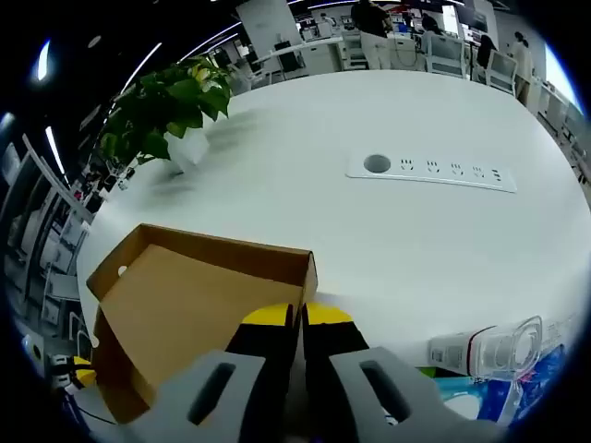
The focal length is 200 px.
<question>Estimate, in the real 3D scene, the distance from the point at <182, 193> to the point at <460, 233>.
[a] 51 cm [b] 27 cm [c] 98 cm [d] 14 cm</question>
<answer>[a] 51 cm</answer>
<question>Depth estimate for the point at <182, 193>, please.
[a] 39 cm [b] 62 cm</question>
<answer>[a] 39 cm</answer>
<question>depth of the point at <207, 149>
[a] 213 cm [b] 48 cm [c] 130 cm [d] 79 cm</question>
<answer>[b] 48 cm</answer>
<question>Has the point at <436, 85> got more than 20 cm of space between it and the camera?
[a] Yes [b] No</question>
<answer>[a] Yes</answer>
